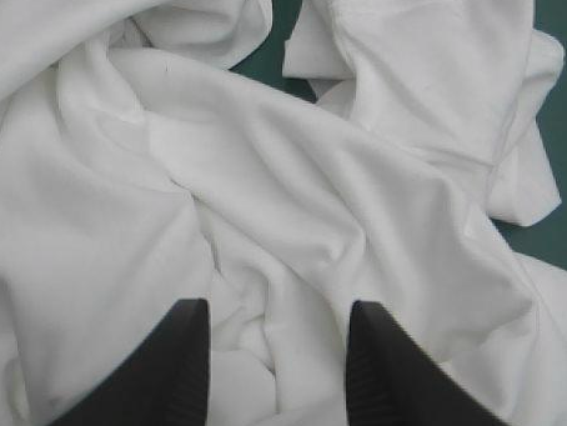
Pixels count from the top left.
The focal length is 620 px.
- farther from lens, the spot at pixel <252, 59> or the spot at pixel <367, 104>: the spot at pixel <252, 59>
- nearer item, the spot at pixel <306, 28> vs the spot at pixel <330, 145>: the spot at pixel <330, 145>
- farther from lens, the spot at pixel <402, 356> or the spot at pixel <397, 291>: the spot at pixel <397, 291>
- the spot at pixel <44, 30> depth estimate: 18.4 cm
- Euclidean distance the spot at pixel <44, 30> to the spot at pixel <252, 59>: 8.9 cm
